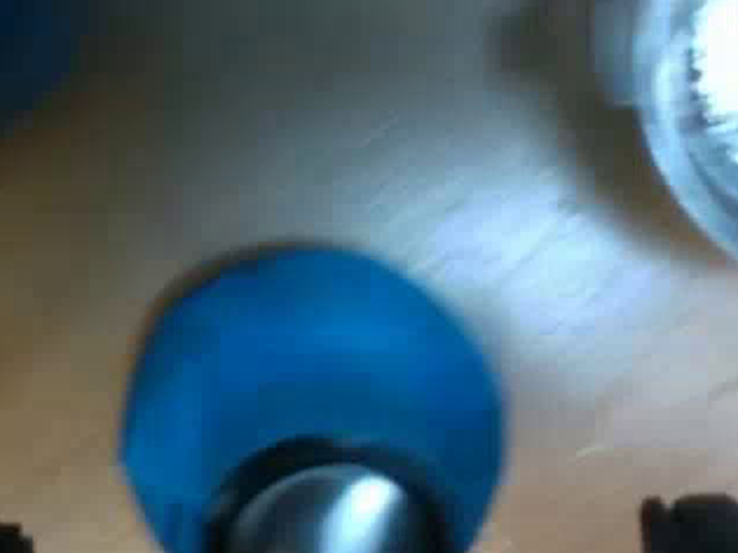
the spot at pixel <94, 528> depth (from camera)	19.6 cm
the spot at pixel <736, 226> camera range	16.8 cm
less depth (the spot at pixel <69, 15> vs the spot at pixel <607, 394>)	the spot at pixel <69, 15>
dist the spot at pixel <94, 528> to the blue tamper at <249, 378>	4.0 cm
depth reading for the blue tamper at <249, 378>	17.3 cm
